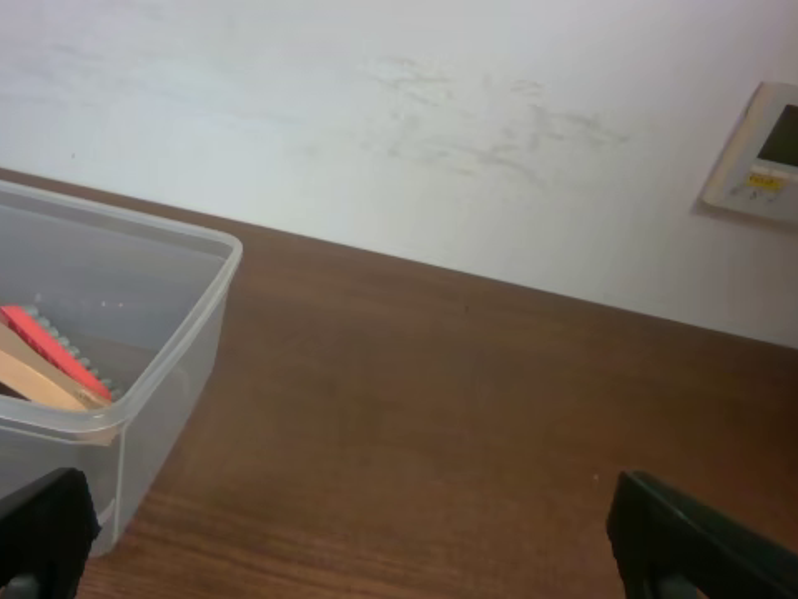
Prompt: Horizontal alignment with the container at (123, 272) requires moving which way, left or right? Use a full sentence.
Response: Relative to my fingers, the container is on my left.

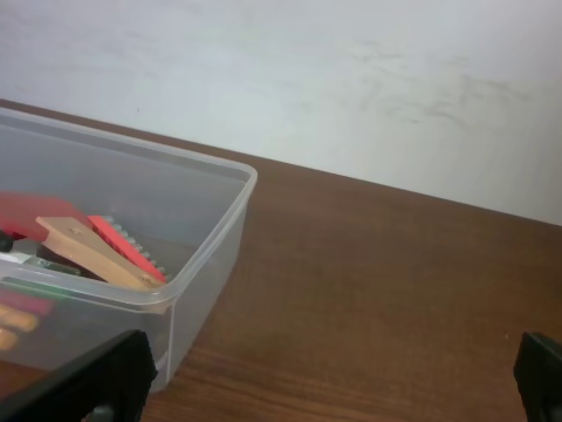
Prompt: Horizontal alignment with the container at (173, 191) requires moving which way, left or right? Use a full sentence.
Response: Relative to my fingers, the container is on my left.

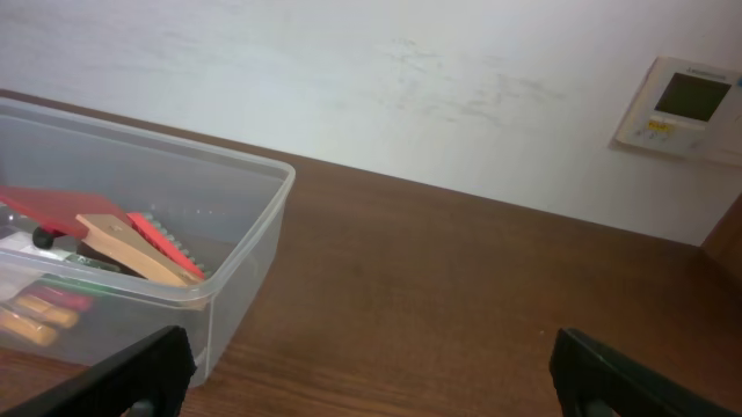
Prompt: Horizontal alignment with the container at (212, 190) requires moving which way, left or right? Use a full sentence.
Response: Relative to my fingers, the container is on my left.

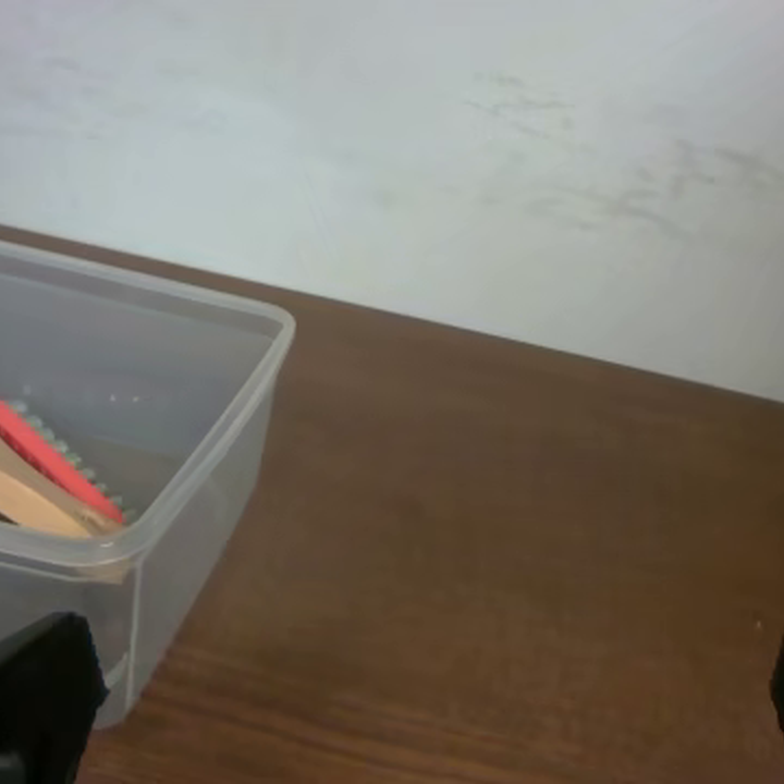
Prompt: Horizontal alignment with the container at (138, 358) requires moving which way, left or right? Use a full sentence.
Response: Relative to my fingers, the container is on my left.

